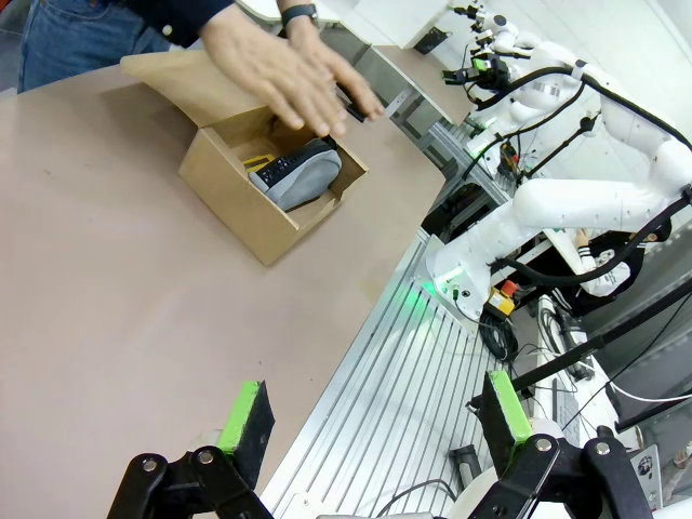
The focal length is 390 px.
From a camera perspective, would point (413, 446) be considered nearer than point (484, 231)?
Yes

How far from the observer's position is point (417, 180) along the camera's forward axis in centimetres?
94.0

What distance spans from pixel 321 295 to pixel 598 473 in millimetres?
482

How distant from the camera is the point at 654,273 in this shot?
7.641ft

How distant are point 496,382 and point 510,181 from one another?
2.162 m

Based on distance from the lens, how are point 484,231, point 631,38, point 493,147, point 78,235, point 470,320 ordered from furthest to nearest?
point 631,38
point 493,147
point 470,320
point 484,231
point 78,235

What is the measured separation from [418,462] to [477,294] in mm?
467

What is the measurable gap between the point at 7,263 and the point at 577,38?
3.559 meters

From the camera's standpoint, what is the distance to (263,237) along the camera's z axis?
49.0 centimetres

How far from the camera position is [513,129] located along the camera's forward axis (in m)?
1.795

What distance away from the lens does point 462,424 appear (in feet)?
2.612

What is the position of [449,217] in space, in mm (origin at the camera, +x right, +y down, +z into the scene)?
(577, -268, 2149)

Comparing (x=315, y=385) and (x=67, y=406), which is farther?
(x=315, y=385)

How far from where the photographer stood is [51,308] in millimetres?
310

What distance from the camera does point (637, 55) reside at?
2.232 m

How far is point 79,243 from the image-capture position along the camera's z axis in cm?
36.1

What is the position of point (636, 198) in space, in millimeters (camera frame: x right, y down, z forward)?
(571, -132, 618)

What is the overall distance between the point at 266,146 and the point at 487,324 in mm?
741

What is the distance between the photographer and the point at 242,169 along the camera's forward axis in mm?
457

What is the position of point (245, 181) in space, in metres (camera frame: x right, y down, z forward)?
(-0.122, -0.102, 0.455)

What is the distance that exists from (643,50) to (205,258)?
11.727 ft

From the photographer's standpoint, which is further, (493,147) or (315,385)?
(493,147)

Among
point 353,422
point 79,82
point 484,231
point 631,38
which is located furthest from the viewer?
point 631,38
